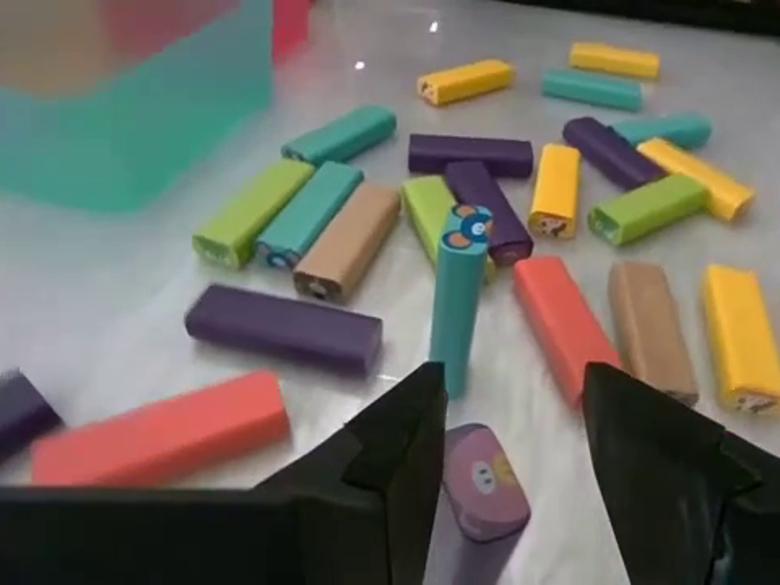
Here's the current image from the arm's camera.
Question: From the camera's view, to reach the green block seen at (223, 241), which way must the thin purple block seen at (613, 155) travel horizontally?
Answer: left

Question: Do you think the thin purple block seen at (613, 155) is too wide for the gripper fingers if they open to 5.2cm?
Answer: No.

